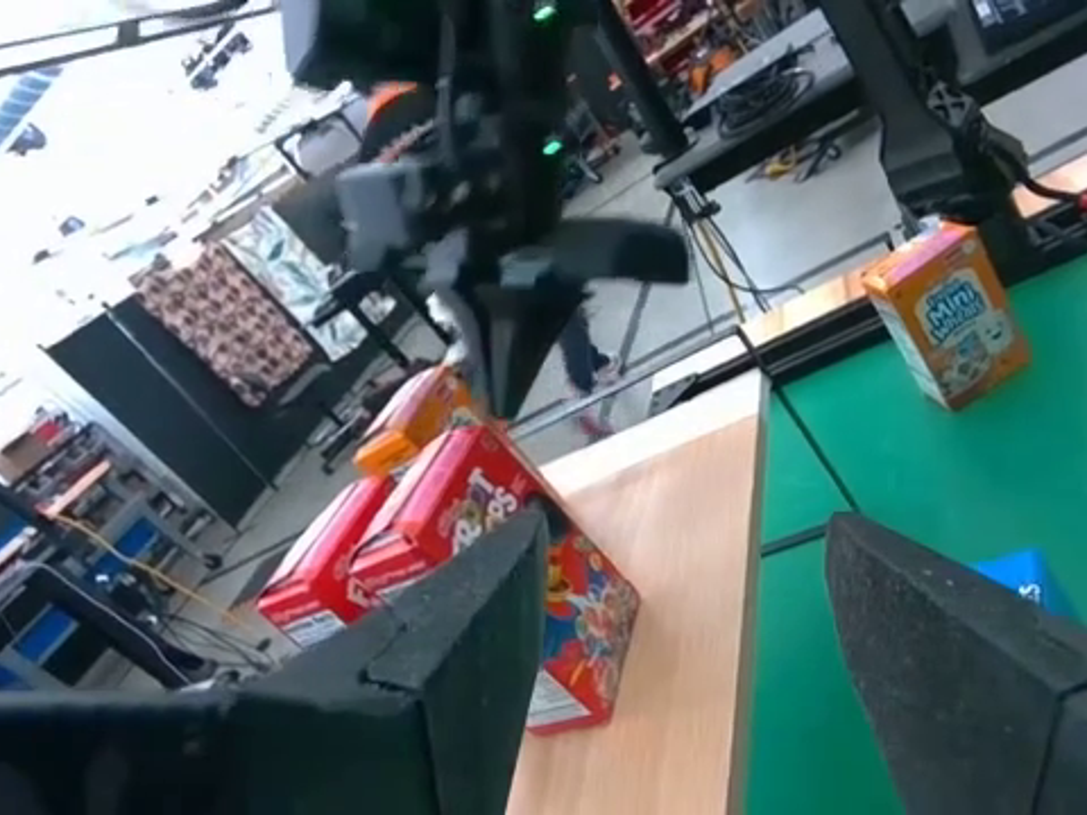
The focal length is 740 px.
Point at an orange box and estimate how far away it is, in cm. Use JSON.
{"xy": [936, 293], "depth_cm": 50.9}
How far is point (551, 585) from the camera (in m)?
0.315
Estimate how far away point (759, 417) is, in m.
0.429
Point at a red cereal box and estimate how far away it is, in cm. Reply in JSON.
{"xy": [594, 601], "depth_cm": 33.4}
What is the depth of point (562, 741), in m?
0.319
